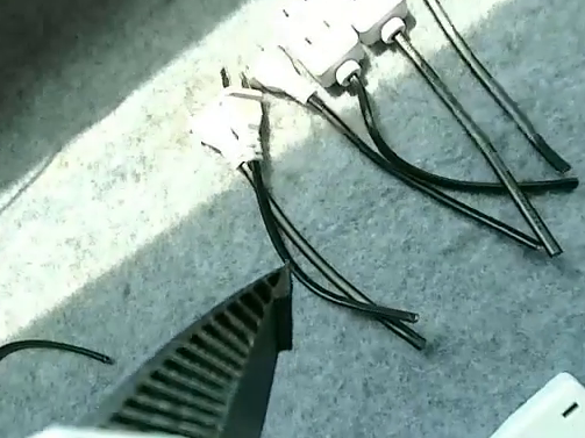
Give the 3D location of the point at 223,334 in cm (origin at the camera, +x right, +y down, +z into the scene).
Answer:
(-1.3, 2.3, 10.5)

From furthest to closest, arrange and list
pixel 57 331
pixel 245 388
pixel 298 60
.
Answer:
pixel 57 331
pixel 298 60
pixel 245 388

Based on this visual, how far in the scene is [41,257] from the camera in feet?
1.041

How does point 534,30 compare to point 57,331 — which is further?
point 57,331

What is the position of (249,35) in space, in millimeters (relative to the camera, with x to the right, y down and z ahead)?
(-24, -102, 292)

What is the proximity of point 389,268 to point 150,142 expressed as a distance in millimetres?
156

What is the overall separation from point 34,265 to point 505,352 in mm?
261

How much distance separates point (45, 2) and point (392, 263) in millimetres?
293

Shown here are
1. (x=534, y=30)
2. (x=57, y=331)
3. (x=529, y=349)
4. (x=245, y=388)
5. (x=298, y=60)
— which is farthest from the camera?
(x=57, y=331)

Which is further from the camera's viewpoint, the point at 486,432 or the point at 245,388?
the point at 486,432

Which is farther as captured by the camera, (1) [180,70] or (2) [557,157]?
(1) [180,70]

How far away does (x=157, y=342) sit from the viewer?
10.86 inches

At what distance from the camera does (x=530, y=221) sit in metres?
0.211

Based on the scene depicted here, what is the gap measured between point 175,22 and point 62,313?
17.9 cm

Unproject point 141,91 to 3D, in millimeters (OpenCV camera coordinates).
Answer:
(-89, -75, 314)

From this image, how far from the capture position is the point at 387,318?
0.744 feet

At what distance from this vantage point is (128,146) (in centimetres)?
30.9

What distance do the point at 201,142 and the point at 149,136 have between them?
0.134ft

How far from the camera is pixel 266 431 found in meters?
0.245

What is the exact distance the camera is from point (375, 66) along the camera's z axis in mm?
260

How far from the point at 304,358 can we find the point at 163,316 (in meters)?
0.080

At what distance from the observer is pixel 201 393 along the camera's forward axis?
91 mm

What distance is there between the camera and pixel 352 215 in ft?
0.820
